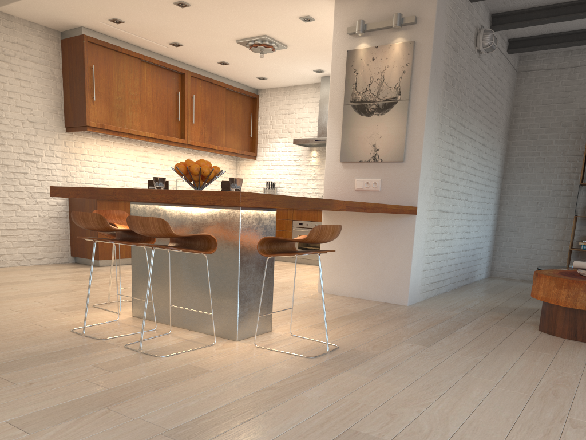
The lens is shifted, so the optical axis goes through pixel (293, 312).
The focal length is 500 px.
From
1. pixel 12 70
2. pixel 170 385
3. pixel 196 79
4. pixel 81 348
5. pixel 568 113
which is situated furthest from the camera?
pixel 196 79

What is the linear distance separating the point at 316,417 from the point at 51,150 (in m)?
5.69

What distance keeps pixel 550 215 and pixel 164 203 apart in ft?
18.6

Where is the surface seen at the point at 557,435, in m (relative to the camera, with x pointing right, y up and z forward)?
(1.07, -0.50, 2.02)

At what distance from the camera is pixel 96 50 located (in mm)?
6033

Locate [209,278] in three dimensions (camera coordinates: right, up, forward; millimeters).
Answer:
(-503, 206, 2994)

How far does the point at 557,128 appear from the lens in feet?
22.0

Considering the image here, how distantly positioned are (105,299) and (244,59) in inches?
170

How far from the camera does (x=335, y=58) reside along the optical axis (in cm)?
477

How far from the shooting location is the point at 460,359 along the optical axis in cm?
303

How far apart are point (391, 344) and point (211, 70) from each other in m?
5.98

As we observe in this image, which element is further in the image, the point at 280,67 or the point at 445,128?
the point at 280,67

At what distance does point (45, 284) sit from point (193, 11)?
10.5ft

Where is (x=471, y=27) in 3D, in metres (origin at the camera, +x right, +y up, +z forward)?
(1.79, 2.86, 5.00)

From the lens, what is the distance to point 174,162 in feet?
25.7

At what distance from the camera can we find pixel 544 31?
19.4 ft

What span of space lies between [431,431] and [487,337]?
1846 mm

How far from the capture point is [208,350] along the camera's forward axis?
297 cm

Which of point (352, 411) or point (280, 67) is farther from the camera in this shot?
point (280, 67)

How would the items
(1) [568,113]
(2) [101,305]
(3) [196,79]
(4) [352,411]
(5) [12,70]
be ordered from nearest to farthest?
(4) [352,411] < (2) [101,305] < (5) [12,70] < (1) [568,113] < (3) [196,79]

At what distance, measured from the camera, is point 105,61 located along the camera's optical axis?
6.14 meters

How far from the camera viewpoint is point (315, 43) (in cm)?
603

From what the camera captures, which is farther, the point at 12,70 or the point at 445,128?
the point at 12,70
